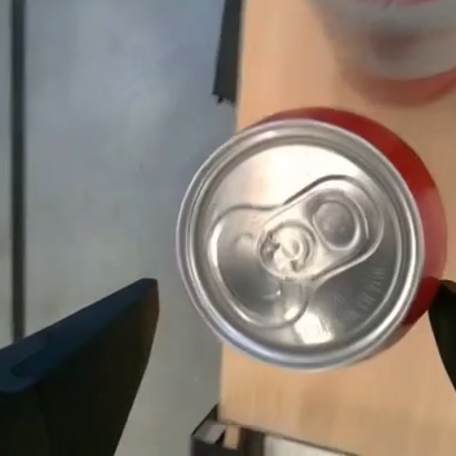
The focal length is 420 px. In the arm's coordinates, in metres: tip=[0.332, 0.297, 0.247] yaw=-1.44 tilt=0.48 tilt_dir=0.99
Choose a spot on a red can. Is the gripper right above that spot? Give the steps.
Red can: at (310, 243)
Spot straight below the gripper: (294, 300)
Offset right in the picture ≈ 0.009 m
Offset up in the picture ≈ 0.016 m
Picture right, in the arm's axes = (cos(yaw), sin(yaw)) = (cos(-1.44), sin(-1.44)) = (0.130, -0.991)
Picture up, in the arm's axes = (-sin(yaw), cos(yaw)) = (0.991, 0.130)
Move = offset right × picture right + offset up × picture up = 0.009 × (0.130, -0.991) + 0.016 × (0.991, 0.130) = (0.017, -0.007) m
New position = tip + move = (0.332, 0.297) + (0.017, -0.007) = (0.349, 0.290) m
Length of the move = √(0.017² + (-0.007)²) = 0.018 m
Lined up (within 0.02 m)? 0.018 < 0.02, so yes
